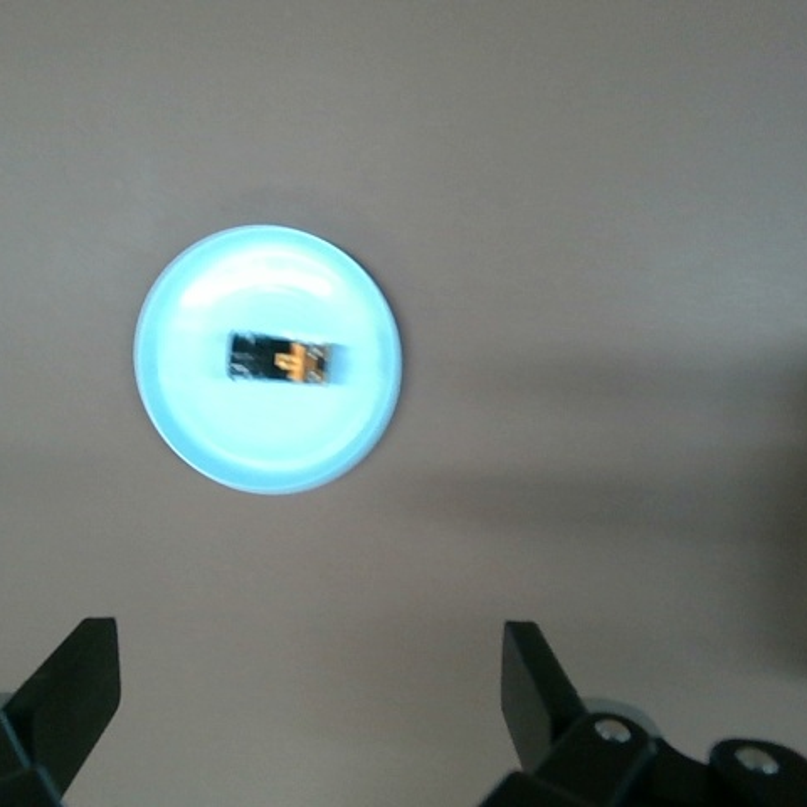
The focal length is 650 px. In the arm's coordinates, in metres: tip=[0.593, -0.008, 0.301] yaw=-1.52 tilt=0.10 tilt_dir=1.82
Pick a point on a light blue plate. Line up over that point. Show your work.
Light blue plate: at (273, 281)
Spot straight below the gripper: (378, 449)
Offset right in the picture ~ -0.070 m
Offset up in the picture ~ 0.122 m
Picture right, in the arm's axes = (cos(yaw), sin(yaw)) = (cos(-1.52), sin(-1.52)) = (0.051, -0.999)
Picture up, in the arm's axes = (-sin(yaw), cos(yaw)) = (0.999, 0.051)
Move = offset right * picture right + offset up * picture up = -0.070 * (0.051, -0.999) + 0.122 * (0.999, 0.051) = (0.118, 0.076) m
Goal = tip + move = (0.593, -0.008) + (0.118, 0.076) = (0.711, 0.068) m
Distance to move = sqrt(0.118**2 + 0.076**2) = 0.140 m
Already lined up (within 0.02 m)? 0.140 >= 0.02, so no
